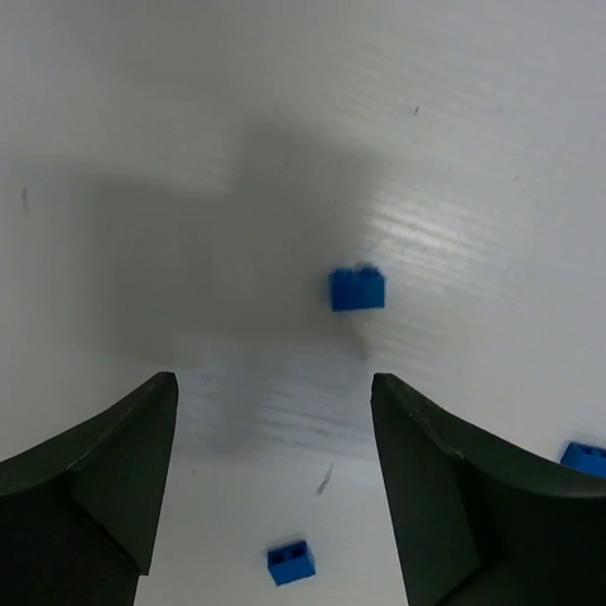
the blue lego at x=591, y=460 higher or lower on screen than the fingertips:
lower
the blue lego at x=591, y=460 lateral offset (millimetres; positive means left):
-110
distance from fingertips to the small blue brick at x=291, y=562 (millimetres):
79
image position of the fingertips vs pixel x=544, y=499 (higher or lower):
higher
